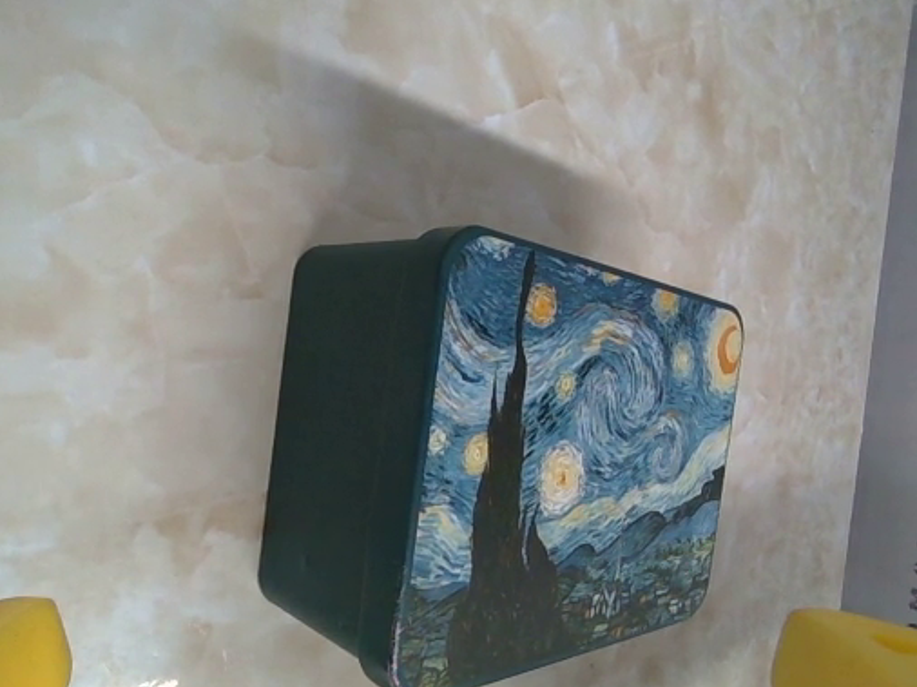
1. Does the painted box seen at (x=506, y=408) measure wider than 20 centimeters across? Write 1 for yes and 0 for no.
0
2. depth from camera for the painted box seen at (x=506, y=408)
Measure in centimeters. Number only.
20.0
